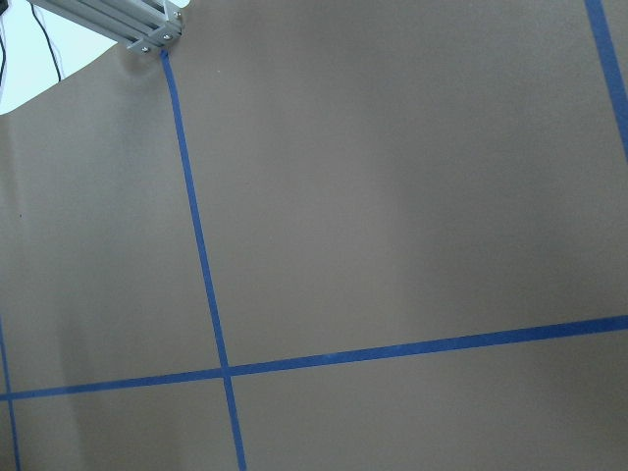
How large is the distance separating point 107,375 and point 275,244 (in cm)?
29.3

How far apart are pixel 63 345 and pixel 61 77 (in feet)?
1.49

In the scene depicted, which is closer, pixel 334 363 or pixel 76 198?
pixel 334 363

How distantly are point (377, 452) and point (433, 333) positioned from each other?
0.401 ft

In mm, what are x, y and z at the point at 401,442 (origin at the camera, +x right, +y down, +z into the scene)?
(77, 182, 395)

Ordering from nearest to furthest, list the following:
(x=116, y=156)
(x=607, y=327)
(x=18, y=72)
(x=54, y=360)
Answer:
(x=607, y=327)
(x=116, y=156)
(x=54, y=360)
(x=18, y=72)

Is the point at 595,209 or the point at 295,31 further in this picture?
the point at 295,31

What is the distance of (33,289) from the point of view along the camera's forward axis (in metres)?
0.63

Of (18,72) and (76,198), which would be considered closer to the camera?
(76,198)

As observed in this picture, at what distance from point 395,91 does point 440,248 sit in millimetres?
143

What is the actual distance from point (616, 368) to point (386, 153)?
0.24 metres

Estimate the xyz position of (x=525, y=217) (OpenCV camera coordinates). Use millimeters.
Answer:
(164, -13, 352)

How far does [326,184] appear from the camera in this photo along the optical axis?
0.43 m

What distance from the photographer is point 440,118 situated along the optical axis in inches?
14.99

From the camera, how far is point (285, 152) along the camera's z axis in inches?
17.60

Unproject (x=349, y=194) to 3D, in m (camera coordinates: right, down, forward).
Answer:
(0.033, -0.036, 0.417)

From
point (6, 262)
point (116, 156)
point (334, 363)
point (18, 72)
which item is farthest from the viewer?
point (18, 72)

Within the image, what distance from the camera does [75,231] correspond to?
58.7 cm

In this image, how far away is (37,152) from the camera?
0.62 m

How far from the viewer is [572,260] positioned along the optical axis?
0.34m

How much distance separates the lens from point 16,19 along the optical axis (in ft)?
2.71

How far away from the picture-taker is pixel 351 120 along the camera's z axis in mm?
416

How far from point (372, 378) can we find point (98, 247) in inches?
14.86
